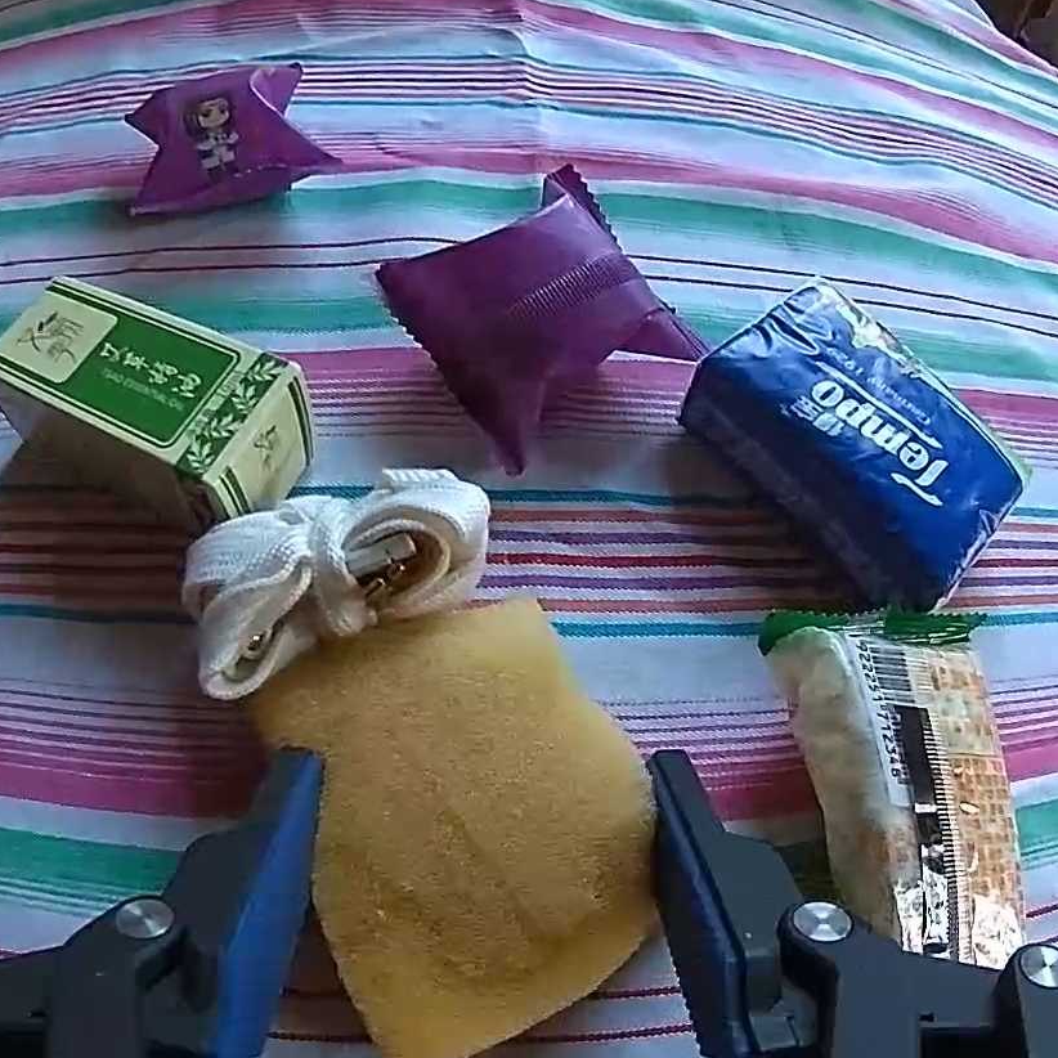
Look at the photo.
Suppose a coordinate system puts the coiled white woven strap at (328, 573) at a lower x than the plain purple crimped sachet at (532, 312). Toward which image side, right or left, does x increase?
Right
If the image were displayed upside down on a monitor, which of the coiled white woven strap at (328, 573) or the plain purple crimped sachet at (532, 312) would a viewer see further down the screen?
The plain purple crimped sachet
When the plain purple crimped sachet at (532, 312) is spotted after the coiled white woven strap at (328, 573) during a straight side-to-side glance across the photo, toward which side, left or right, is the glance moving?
Right
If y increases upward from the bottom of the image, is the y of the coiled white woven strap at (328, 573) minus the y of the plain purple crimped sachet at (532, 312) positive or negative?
Negative
